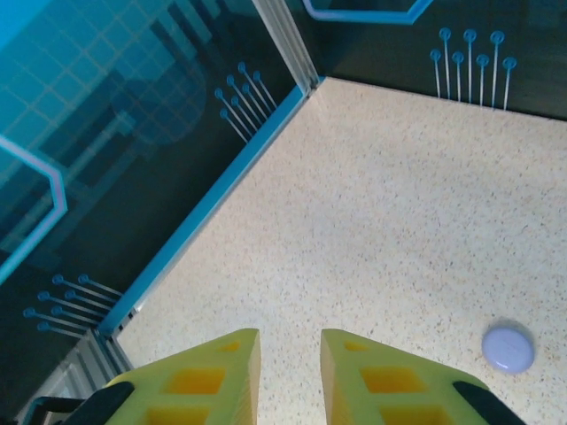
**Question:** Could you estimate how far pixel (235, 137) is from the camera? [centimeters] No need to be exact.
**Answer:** 77 cm

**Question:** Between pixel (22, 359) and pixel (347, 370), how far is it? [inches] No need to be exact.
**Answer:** 31 in

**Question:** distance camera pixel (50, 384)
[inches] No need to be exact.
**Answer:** 27 in

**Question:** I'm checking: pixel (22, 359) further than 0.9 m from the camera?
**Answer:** no

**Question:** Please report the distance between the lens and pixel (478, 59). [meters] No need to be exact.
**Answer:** 0.51 m

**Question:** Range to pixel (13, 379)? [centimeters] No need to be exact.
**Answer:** 64 cm

